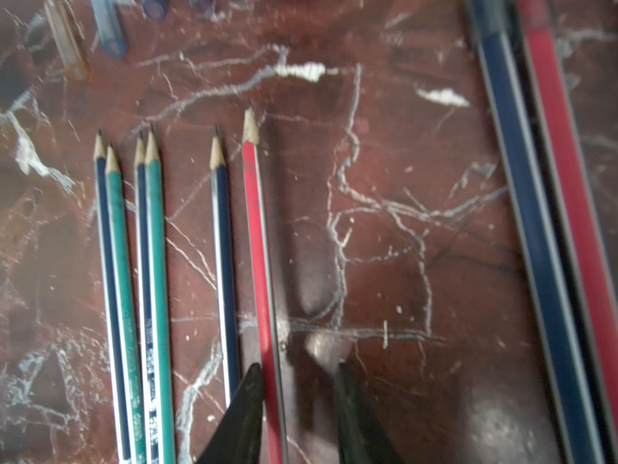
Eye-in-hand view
Input: Tell me whether the dark blue pencil at pixel (508, 78) is above or below the gripper axis in the wrist view, and how far. I need it in centimeters. Tell me briefly.
Output: 9 centimetres up.
Input: In the tool frame, what's the up-or-down component of the offset to the red pencil at pixel (595, 292) from the tool axis, in centimeters? Tell me briefly.
Output: Roughly 4 centimetres up.
Input: Let me know the depth of the dark blue pencil at pixel (508, 78). I need it in centimeters. Tell me briefly.
Output: About 8 centimetres from the camera.
Input: Do we move right or left to line up with the dark blue pencil at pixel (508, 78)? Answer in a sentence.
Output: It's right for the dark blue pencil at pixel (508, 78).
Input: Would you say the red pencil at pixel (595, 292) is left or right of the gripper? Answer in a sentence.
Output: The answer is right.
